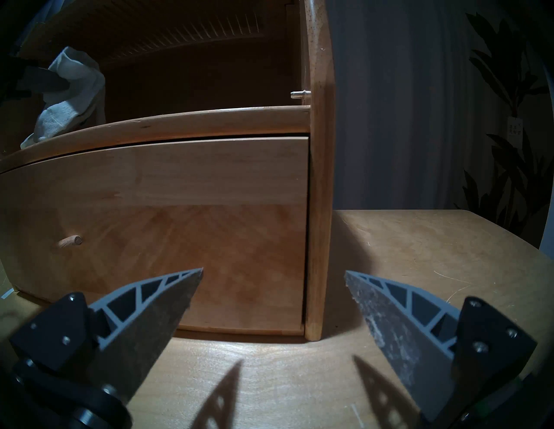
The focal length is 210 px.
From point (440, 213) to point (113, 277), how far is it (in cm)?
58.7

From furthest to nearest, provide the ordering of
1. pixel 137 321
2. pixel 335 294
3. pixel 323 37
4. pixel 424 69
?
1. pixel 424 69
2. pixel 335 294
3. pixel 323 37
4. pixel 137 321

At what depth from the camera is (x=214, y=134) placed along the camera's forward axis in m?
0.116

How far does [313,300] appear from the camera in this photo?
14.7cm

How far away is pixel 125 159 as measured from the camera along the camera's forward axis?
0.118 metres

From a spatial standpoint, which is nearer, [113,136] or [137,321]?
[137,321]

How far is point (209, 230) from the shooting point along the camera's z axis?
0.429ft

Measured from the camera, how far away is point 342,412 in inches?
4.14

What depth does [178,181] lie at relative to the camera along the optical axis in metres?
0.121

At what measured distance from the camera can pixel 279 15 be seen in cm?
22.7

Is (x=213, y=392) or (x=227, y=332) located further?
(x=227, y=332)

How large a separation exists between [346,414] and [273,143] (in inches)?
6.51

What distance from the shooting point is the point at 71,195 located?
0.127 metres

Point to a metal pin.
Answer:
(298,94)

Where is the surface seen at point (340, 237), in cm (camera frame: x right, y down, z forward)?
(11.0, 4.1, 34.4)

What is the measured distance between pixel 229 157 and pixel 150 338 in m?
0.092

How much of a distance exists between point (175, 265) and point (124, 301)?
76 mm

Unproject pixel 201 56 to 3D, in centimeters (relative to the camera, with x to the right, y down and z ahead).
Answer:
(-12.1, -26.1, 31.9)
